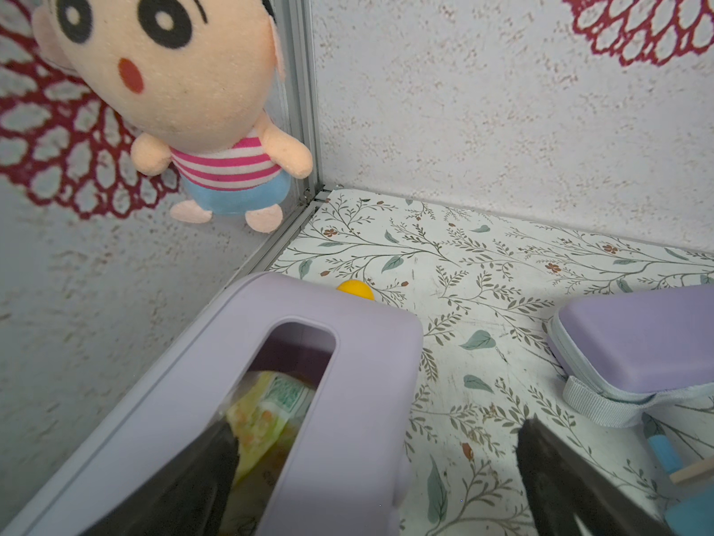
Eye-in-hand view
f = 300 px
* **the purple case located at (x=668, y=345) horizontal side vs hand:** right
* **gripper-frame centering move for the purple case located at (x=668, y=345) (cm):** right by 19.2, down by 4.8
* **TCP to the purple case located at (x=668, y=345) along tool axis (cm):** 9.4
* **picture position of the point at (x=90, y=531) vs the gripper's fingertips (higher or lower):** lower
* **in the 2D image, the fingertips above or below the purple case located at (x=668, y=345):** below
